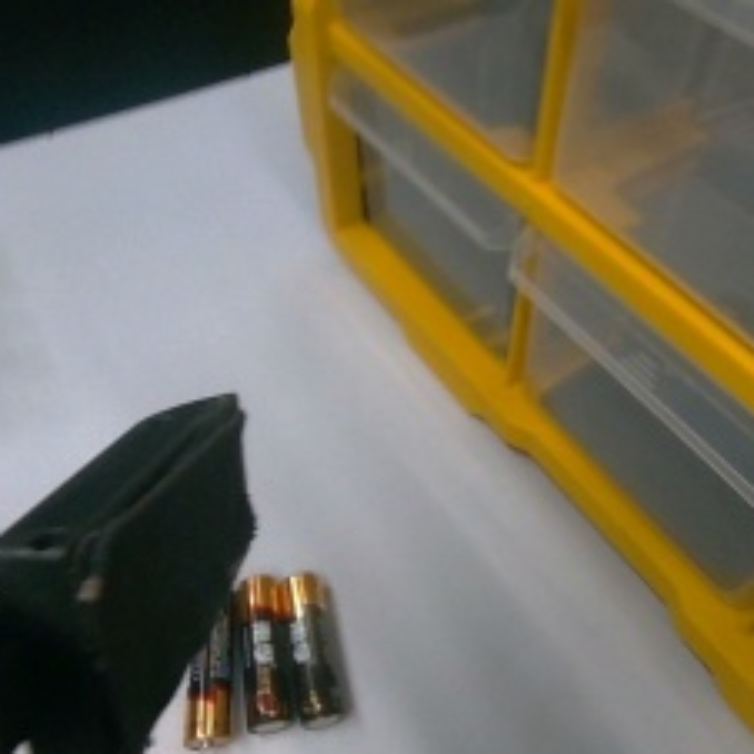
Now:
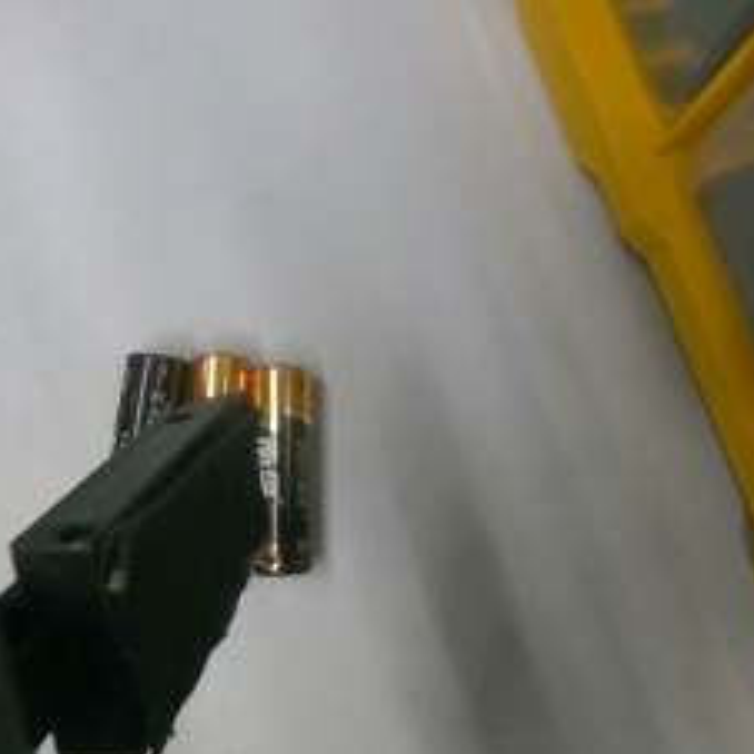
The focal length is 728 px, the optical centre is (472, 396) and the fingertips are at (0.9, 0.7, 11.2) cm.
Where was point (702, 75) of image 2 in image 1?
[508, 331]
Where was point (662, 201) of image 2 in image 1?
[522, 412]
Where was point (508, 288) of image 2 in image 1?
[444, 496]
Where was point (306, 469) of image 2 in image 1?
[327, 638]
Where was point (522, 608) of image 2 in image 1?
[513, 712]
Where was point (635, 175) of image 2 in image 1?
[499, 400]
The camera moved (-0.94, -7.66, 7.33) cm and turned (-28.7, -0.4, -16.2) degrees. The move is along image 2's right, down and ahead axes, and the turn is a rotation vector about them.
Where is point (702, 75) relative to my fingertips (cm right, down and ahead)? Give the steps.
Match in image 1: (508, 331)
Lens distortion: small
Without the rotation = (508, 331) rotated by (28.7, 0.4, 16.2) degrees = (599, -68)
Parallax in y = -68 - 75 = -143 px
Pixels from centre = -68 - 396 = -464 px
Depth = (focal length * move down - pixels from centre * move ahead) / parallax = (728 * (-7.66) - (-464) * 7.33) / (-143) = (-5576.48 - (-3401.12)) / (-143) = -2175.36 / (-143) = 15.2 cm
Right of the camera = (x - centre x) * depth / focal length = (702 - 472) * 15.2 / 728 = 4.8 cm
Down from the camera = (y - centre y) * depth / focal length = (75 - 396) * 15.2 / 728 = -6.7 cm
Offset = (right, down, depth) - fingertips = (4.8, -6.7, 15.2) - (0.9, 0.7, 11.2) = (3.9, -7.4, 4.0) cm
Would closing now pinch that exact spot? no
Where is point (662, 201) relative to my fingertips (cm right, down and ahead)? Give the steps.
Match in image 1: (522, 412)
Lens distortion: small
Without the rotation = (522, 412) rotated by (28.7, 0.4, 16.2) degrees = (583, 41)
Parallax in y = 41 - 201 = -160 px
Pixels from centre = 41 - 396 = -355 px
Depth = (focal length * move down - pixels from centre * move ahead) / parallax = (728 * (-7.66) - (-355) * 7.33) / (-160) = (-5576.48 - (-2602.15)) / (-160) = -2974.33 / (-160) = 18.6 cm
Right of the camera = (x - centre x) * depth / focal length = (662 - 472) * 18.6 / 728 = 4.9 cm
Down from the camera = (y - centre y) * depth / focal length = (201 - 396) * 18.6 / 728 = -5.0 cm
Offset = (right, down, depth) - fingertips = (4.9, -5.0, 18.6) - (0.9, 0.7, 11.2) = (4.0, -5.7, 7.4) cm
Would closing now pinch that exact spot? no
